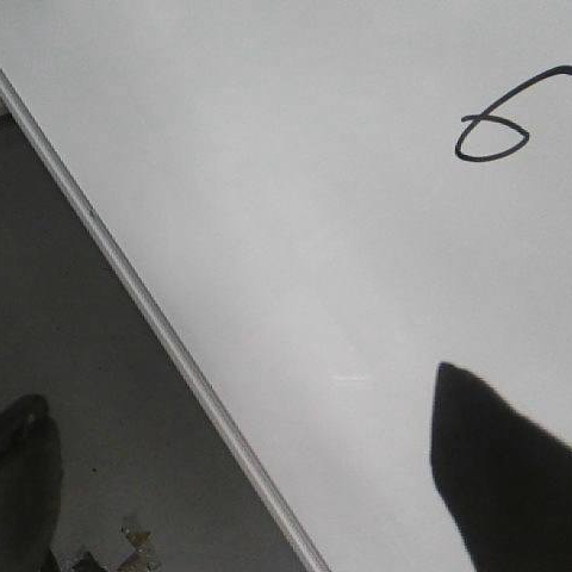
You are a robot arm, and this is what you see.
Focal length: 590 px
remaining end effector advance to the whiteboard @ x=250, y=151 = 11.4in
